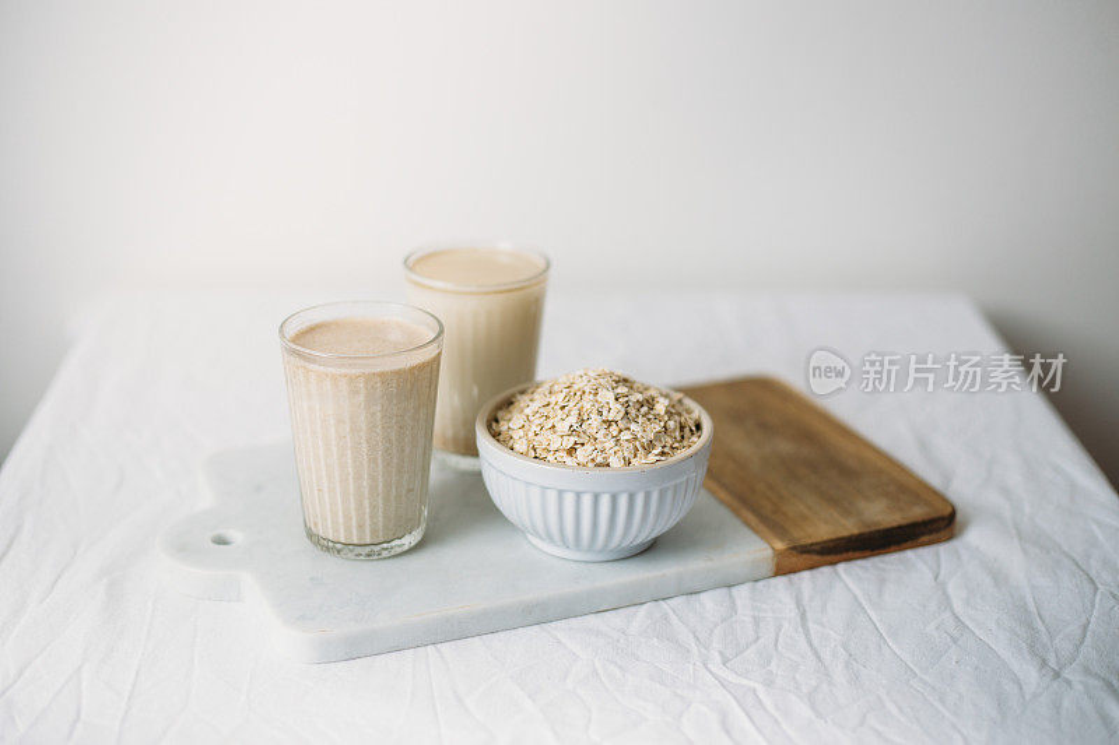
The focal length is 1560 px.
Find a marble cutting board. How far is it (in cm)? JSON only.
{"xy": [518, 584], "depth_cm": 80.6}
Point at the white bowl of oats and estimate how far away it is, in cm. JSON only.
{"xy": [592, 461], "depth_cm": 79.7}
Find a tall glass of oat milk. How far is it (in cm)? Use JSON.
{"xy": [477, 329], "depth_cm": 88.8}
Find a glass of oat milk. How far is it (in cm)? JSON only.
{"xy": [361, 422], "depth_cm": 79.7}
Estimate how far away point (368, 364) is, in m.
0.787
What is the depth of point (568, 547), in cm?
82.1
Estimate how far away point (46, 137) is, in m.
1.204
